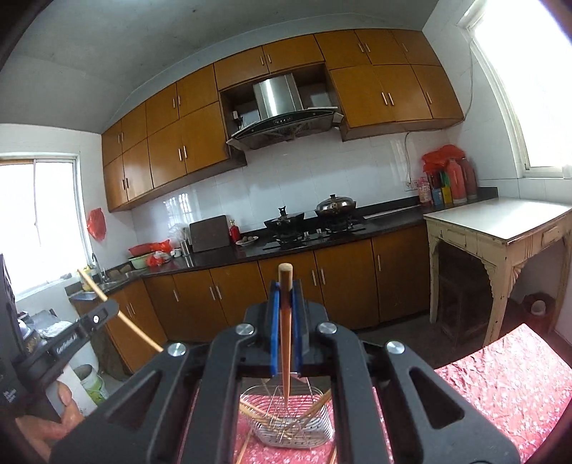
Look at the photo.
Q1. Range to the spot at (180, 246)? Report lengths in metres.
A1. 2.016 m.

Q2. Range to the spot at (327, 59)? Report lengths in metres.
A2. 1.298 m.

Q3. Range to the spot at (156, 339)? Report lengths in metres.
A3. 1.578 m.

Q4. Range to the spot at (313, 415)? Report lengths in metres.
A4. 0.258 m.

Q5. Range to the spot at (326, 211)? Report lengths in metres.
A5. 1.517 m.

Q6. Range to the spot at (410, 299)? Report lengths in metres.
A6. 1.331 m.

